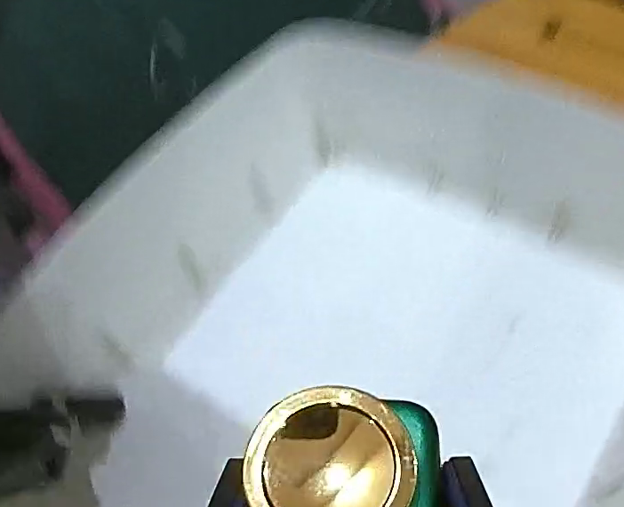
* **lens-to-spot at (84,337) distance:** 24cm
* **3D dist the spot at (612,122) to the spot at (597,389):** 12cm
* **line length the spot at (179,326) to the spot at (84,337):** 6cm
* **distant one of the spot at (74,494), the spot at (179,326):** the spot at (179,326)
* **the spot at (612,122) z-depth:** 21cm
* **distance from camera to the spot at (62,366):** 23cm
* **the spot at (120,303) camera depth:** 25cm
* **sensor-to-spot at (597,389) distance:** 22cm
